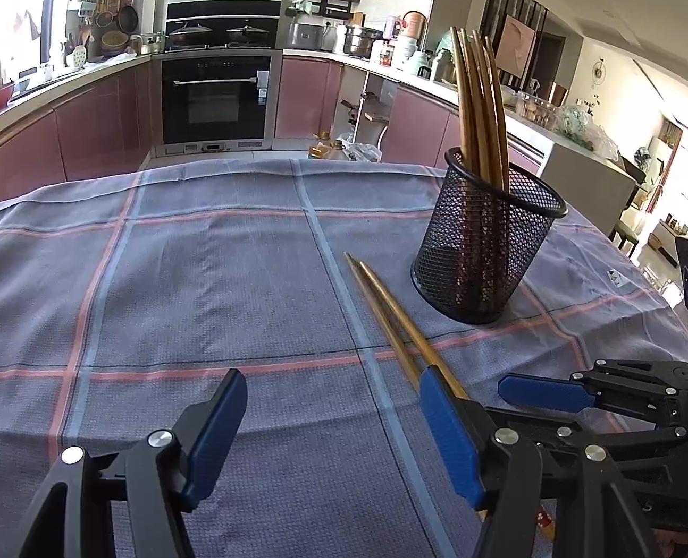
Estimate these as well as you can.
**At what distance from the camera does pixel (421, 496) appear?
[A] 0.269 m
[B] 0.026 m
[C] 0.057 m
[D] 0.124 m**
[D]

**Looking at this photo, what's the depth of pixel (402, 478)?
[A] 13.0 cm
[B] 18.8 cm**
[A]

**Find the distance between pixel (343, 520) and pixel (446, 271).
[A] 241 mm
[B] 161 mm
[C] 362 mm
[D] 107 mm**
[B]

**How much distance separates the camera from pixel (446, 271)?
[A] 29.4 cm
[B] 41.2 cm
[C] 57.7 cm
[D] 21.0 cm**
[D]

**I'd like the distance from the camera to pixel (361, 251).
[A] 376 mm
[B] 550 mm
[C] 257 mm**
[C]

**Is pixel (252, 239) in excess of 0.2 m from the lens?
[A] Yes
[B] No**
[A]

